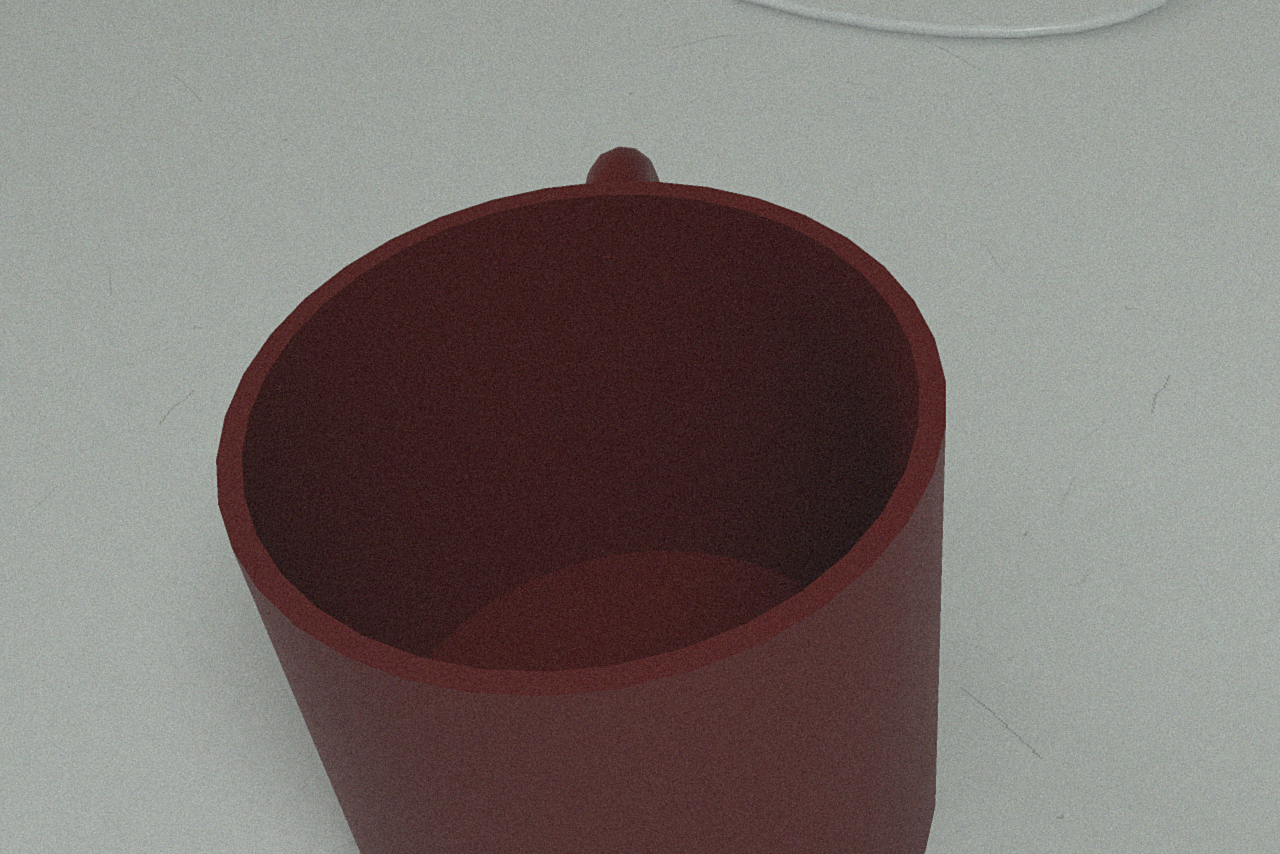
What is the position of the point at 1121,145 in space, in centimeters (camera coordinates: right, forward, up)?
(9.9, 34.3, 5.8)

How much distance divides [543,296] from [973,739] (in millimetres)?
90

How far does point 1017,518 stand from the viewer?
0.897ft

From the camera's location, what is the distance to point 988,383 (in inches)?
11.69

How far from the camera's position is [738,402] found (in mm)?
242

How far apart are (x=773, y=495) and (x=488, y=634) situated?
1.99 inches

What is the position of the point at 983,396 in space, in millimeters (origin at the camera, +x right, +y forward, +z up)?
(61, 295, 5)

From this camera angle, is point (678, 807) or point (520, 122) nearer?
point (678, 807)

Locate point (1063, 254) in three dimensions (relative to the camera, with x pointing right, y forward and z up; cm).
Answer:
(8.2, 32.0, 3.3)

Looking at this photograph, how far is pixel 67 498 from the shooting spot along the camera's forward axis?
30.2 cm

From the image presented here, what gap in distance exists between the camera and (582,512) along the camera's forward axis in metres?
0.264

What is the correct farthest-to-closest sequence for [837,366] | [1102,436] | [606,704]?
[1102,436] > [837,366] > [606,704]

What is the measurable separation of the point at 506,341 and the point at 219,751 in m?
0.080

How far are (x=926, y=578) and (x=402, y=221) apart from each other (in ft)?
0.629

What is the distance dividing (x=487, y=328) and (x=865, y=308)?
56 millimetres

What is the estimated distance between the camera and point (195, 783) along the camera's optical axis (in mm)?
253

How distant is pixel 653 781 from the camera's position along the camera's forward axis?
175 mm

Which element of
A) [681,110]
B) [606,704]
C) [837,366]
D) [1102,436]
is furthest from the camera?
[681,110]

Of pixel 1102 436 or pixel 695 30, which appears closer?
pixel 1102 436

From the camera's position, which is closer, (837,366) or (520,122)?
(837,366)

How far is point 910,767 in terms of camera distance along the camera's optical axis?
0.682 feet

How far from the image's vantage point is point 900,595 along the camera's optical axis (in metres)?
0.181
